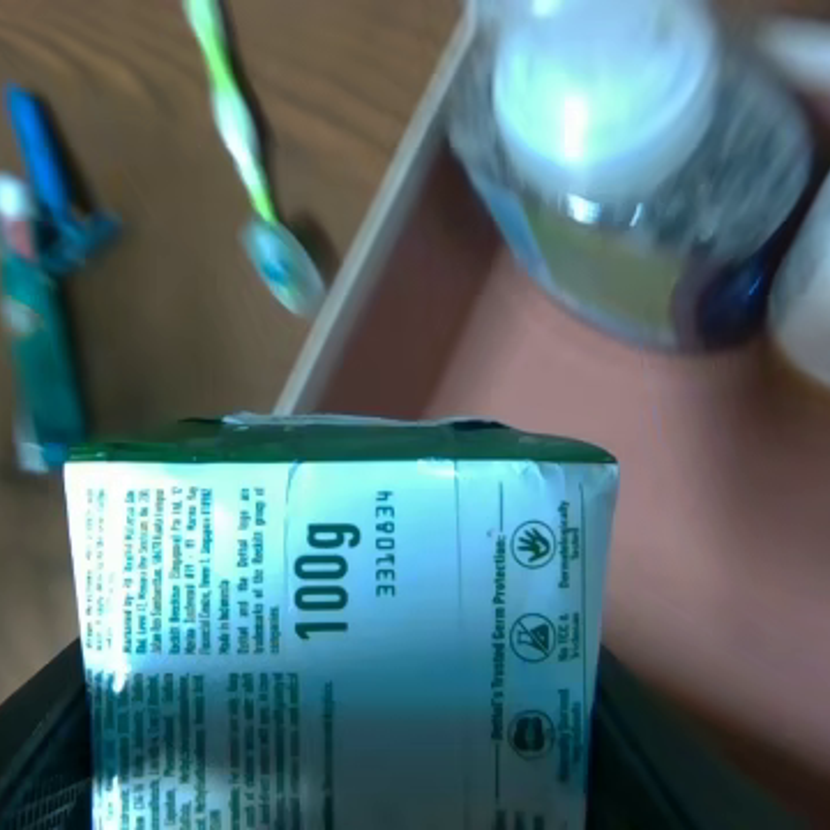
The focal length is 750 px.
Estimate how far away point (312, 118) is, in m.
0.319
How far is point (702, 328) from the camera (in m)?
0.208
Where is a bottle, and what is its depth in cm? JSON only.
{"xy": [628, 134], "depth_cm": 14.0}
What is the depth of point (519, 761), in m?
0.070
